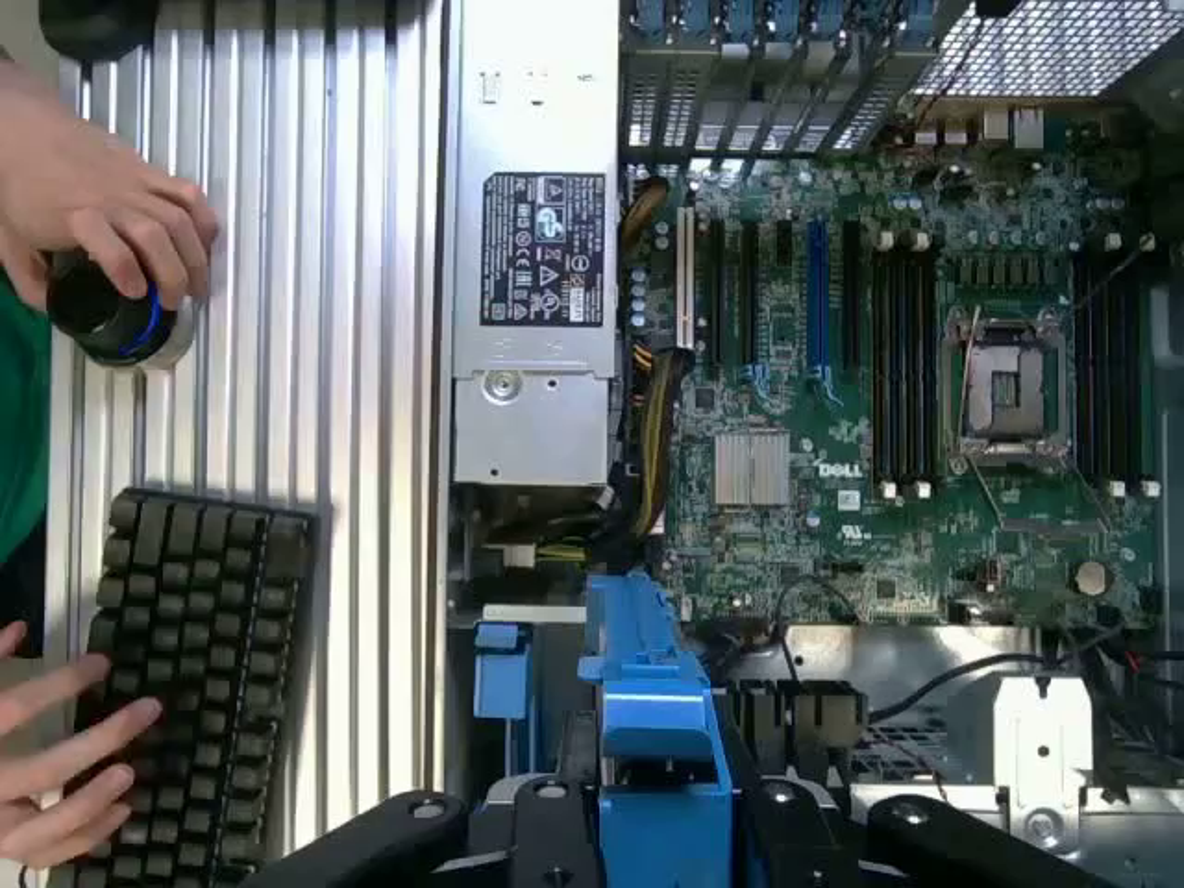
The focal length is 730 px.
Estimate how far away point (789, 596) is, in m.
0.432
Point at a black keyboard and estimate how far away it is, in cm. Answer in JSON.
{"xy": [204, 581], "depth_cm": 42.3}
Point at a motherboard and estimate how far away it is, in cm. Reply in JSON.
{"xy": [911, 443], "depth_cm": 43.0}
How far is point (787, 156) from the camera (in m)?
0.442
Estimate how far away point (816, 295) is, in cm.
43.3
